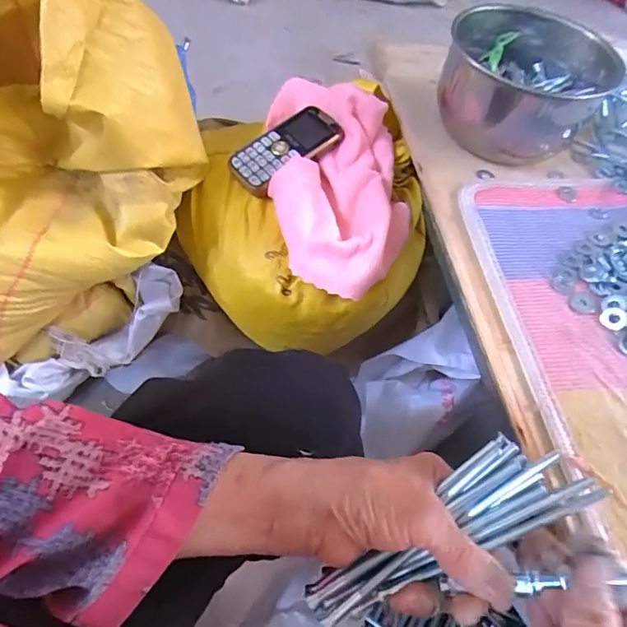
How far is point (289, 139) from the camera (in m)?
0.505
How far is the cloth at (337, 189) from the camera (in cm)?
50.4
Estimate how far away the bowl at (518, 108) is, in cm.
51.8
